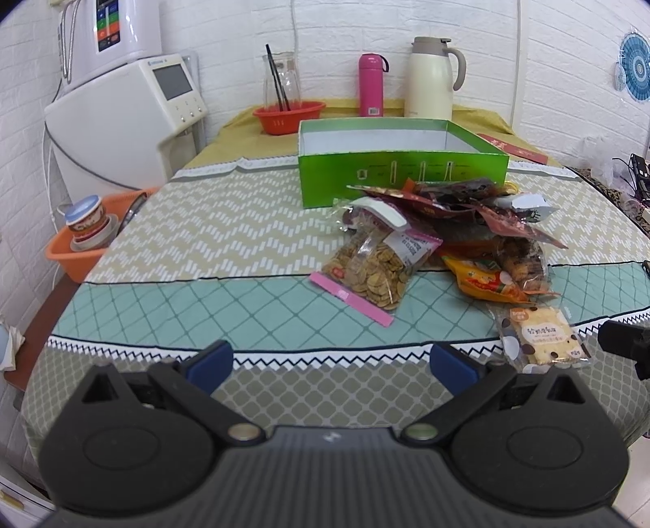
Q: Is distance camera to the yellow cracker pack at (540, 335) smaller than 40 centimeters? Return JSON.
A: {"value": true}
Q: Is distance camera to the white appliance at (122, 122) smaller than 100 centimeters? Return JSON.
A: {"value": true}
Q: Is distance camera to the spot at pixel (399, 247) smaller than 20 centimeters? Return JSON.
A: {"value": false}
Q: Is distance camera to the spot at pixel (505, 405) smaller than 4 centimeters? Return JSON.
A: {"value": false}
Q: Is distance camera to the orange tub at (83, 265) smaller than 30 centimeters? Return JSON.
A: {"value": false}
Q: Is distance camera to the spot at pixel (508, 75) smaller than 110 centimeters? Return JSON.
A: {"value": true}
